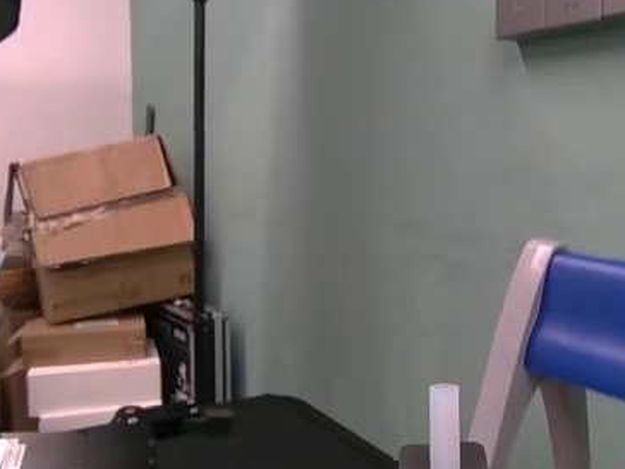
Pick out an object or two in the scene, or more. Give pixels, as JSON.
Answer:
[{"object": "stirring rod", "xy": [445, 462]}]

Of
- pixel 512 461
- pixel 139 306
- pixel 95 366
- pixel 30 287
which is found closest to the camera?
pixel 512 461

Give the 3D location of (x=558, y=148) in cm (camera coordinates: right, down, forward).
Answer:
(31.6, -11.0, 83.5)

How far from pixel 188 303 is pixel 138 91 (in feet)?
3.322

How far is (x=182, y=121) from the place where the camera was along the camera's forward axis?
7.108 ft

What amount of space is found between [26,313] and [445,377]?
1.496m

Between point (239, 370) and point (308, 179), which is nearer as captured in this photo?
point (308, 179)

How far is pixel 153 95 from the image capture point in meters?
2.418

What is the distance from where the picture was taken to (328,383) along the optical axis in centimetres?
141.1

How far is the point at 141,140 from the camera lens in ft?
6.217

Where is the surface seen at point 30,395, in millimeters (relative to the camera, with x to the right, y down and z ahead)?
(-670, 387, 1717)

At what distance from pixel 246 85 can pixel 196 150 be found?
1.639 ft

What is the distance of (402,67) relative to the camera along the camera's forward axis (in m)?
1.119

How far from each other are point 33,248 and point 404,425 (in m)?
1.088

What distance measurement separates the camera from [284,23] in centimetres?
148.6

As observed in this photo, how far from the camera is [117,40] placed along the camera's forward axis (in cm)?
260.5

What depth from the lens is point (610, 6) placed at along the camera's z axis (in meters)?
0.712

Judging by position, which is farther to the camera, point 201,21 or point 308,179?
point 308,179
